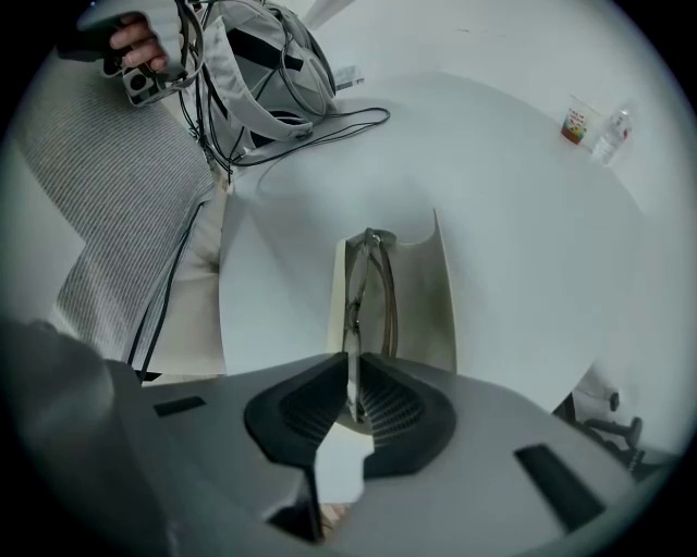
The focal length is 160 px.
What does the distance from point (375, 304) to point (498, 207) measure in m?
0.188

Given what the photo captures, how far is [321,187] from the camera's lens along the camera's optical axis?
23.0 centimetres

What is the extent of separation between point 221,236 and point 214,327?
0.170m

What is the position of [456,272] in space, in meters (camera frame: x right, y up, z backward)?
(0.099, 0.001, -0.138)

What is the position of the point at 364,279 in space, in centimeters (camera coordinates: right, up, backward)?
(1.3, -0.5, -15.2)

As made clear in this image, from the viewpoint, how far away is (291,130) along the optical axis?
0.281 m

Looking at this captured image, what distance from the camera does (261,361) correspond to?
154 mm

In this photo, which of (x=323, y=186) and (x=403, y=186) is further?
(x=323, y=186)

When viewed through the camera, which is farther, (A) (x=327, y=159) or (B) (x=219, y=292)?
(A) (x=327, y=159)

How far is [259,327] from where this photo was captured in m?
0.170

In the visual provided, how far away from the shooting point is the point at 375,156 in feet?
0.758

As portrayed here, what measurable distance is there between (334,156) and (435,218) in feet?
0.705

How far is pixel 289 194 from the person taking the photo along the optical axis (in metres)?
0.247

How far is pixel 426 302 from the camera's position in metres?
0.135

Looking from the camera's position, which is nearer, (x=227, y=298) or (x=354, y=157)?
(x=227, y=298)

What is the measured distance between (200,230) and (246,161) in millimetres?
300

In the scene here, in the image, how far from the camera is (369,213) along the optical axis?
0.617 ft
